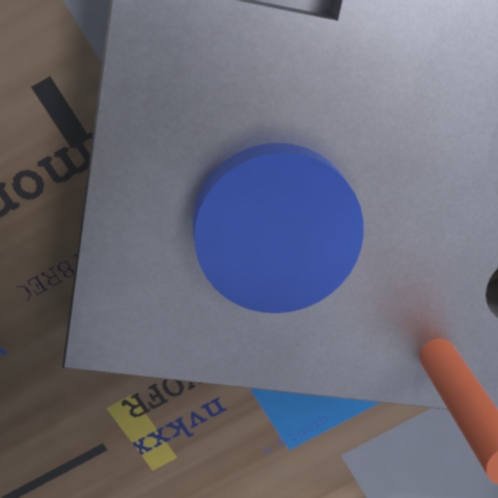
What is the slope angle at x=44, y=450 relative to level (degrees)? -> ~0 deg.
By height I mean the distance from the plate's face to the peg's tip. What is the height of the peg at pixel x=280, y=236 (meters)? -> ~0.008 m.
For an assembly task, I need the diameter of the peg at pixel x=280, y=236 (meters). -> ~0.035 m.
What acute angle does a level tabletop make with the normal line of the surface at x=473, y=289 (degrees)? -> ~90 deg.
